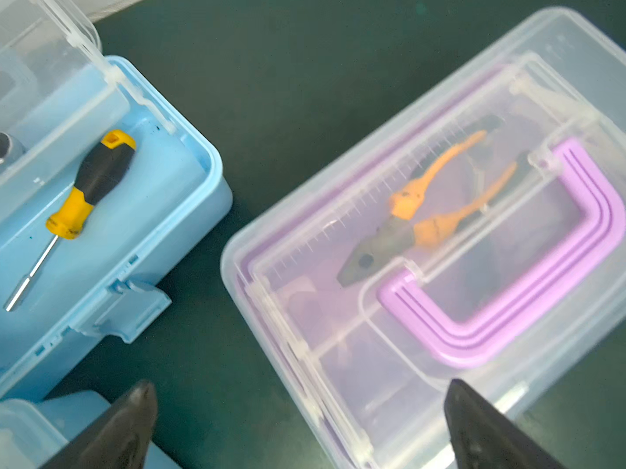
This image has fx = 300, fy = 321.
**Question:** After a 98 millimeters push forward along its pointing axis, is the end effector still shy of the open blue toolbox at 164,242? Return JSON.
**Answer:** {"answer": true}

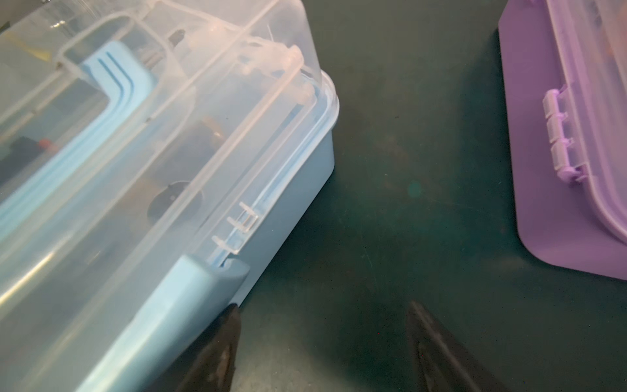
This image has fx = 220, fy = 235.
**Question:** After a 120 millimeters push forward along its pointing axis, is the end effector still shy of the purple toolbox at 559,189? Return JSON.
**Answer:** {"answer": false}

